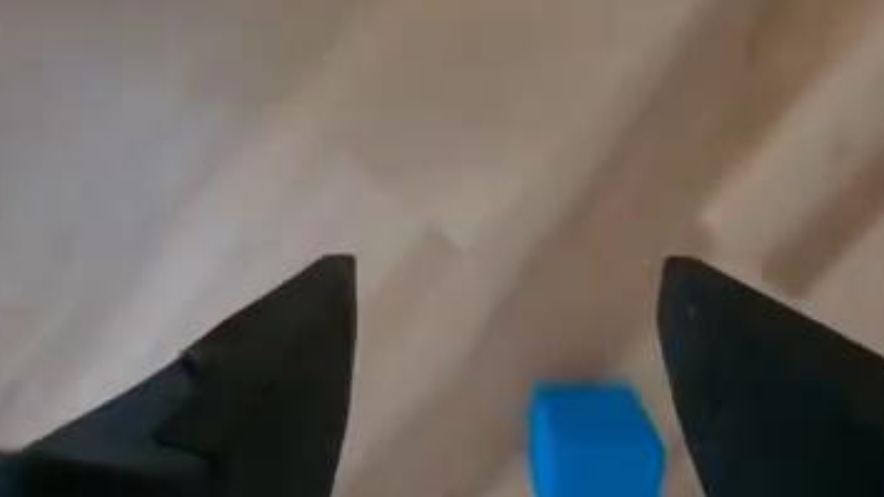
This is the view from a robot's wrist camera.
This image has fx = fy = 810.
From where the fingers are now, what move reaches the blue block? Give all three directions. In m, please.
0.029 to the right; 0.089 down; 0.081 forward
